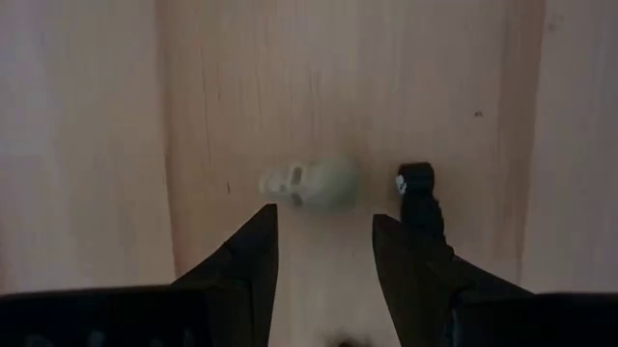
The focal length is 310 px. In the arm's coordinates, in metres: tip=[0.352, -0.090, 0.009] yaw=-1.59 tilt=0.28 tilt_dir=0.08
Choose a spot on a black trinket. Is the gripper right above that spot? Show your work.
Black trinket: at (420, 197)
Going straight down, the gripper lands at: (338, 222)
Error right in the picture: about 0.029 m
Error up in the picture: about 0.011 m
Picture right, in the arm's axes = (cos(yaw), sin(yaw)) = (cos(-1.59), sin(-1.59)) = (-0.019, -1.000)
Picture up, in the arm's axes = (-sin(yaw), cos(yaw)) = (1.000, -0.019)
Move = error right * picture right + error up * picture up = 0.029 * (-0.019, -1.000) + 0.011 * (1.000, -0.019) = (0.010, -0.029) m
Target = tip + move = (0.352, -0.090) + (0.010, -0.029) = (0.362, -0.119) m
Length of the move = sqrt(0.010^2 + (-0.029)^2) = 0.031 m
Lined up (within 0.02 m)? 0.031 >= 0.02, so no
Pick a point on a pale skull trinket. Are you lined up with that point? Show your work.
Pale skull trinket: at (309, 183)
Going straight down, the gripper lands at: (338, 222)
Error right in the picture: about -0.011 m
Error up in the picture: about 0.016 m
Picture right, in the arm's axes = (cos(yaw), sin(yaw)) = (cos(-1.59), sin(-1.59)) = (-0.019, -1.000)
Picture up, in the arm's axes = (-sin(yaw), cos(yaw)) = (1.000, -0.019)
Move = error right * picture right + error up * picture up = -0.011 * (-0.019, -1.000) + 0.016 * (1.000, -0.019) = (0.016, 0.011) m
Target = tip + move = (0.352, -0.090) + (0.016, 0.011) = (0.368, -0.079) m
Length of the move = sqrt(0.016^2 + 0.011^2) = 0.019 m
Lined up (within 0.02 m)? 0.019 < 0.02, so yes
